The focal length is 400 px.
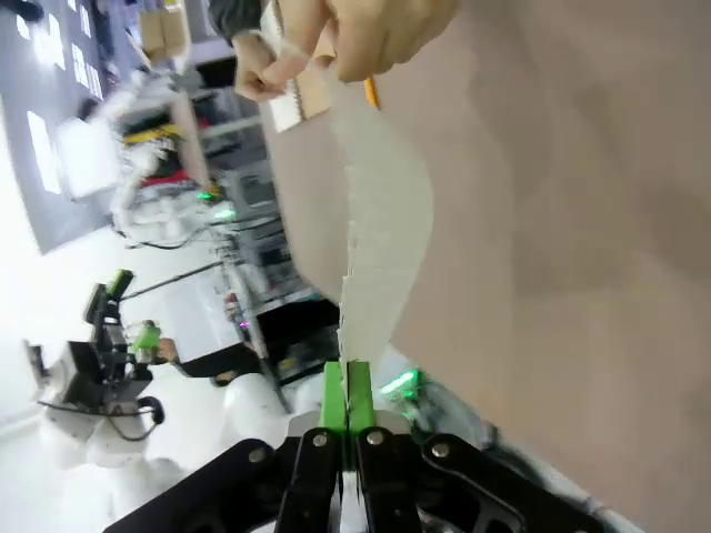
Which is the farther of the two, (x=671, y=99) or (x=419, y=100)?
(x=419, y=100)

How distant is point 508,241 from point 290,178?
0.507 m

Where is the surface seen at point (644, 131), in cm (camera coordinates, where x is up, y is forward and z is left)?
(8.2, 17.5, -16.4)

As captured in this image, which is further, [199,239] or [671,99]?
[199,239]

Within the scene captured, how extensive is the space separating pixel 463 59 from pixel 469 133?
0.062m

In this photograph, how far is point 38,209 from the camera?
3.053m

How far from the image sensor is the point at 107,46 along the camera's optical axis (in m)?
3.788

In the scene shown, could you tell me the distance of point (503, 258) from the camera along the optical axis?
1.068ft

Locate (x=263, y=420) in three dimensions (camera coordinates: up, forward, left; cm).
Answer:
(-28.8, 76.0, 18.3)

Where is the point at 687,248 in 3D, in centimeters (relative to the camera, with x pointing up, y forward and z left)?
(1.6, 17.6, -19.2)

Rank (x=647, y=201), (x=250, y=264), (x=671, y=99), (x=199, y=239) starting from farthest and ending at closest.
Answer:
1. (x=199, y=239)
2. (x=250, y=264)
3. (x=647, y=201)
4. (x=671, y=99)

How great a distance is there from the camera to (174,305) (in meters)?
3.147

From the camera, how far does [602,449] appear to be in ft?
0.912

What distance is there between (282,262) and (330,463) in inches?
107.18

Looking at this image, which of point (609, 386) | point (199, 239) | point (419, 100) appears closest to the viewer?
point (609, 386)

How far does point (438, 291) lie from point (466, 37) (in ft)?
0.864

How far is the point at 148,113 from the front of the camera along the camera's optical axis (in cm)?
301.0

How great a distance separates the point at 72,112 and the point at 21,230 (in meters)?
1.751

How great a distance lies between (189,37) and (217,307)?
2.284 m

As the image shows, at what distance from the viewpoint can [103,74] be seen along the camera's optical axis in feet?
12.675

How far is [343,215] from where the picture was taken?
1.896 feet

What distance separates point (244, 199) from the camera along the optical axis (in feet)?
7.618

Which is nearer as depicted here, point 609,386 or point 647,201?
point 647,201
